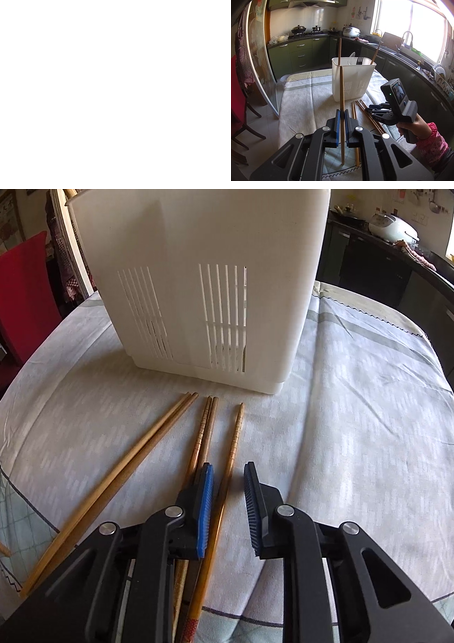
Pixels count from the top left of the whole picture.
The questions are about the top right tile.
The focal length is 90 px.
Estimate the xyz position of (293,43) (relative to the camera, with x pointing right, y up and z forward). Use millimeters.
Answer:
(-879, 879, 1202)

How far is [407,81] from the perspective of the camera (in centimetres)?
72.9

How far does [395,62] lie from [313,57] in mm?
1539

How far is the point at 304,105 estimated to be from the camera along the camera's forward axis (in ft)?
1.008

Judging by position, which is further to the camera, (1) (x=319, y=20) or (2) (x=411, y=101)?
(1) (x=319, y=20)

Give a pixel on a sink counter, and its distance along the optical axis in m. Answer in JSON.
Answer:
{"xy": [405, 61], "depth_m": 0.718}

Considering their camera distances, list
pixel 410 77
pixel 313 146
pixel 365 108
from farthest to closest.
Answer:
pixel 410 77 → pixel 365 108 → pixel 313 146

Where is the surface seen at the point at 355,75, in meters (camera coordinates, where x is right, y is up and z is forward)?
(0.045, 0.049, 0.271)

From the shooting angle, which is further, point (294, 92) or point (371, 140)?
point (294, 92)

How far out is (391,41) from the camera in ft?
3.538

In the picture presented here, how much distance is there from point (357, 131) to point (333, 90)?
241mm

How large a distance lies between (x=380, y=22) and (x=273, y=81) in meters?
2.404

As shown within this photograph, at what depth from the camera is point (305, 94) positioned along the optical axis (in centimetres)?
35.0

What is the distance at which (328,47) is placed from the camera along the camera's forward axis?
170.5cm

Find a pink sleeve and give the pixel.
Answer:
[431, 140]

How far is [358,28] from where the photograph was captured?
4.964 ft

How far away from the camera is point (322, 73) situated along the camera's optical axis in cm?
48.0

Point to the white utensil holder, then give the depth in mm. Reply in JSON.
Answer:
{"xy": [353, 82], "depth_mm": 290}

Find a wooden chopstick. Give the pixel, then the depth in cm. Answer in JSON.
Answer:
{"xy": [342, 89], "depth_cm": 13.0}

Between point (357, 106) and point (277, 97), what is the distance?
1433mm

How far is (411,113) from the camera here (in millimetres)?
154
